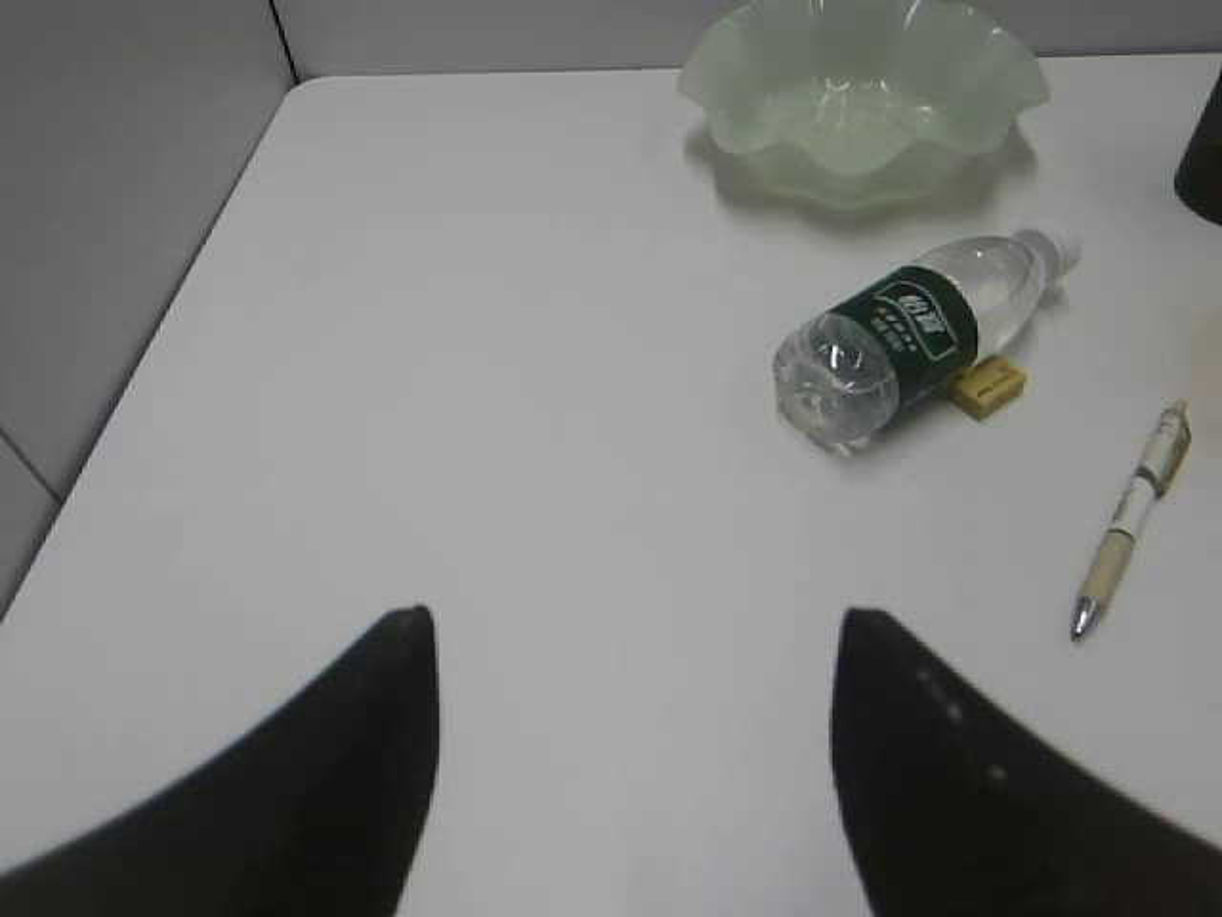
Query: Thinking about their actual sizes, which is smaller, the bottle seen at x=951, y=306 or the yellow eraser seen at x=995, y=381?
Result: The yellow eraser.
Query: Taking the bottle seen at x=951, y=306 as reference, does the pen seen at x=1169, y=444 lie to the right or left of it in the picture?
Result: Right.
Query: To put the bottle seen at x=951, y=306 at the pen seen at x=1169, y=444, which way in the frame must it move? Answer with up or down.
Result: Down.
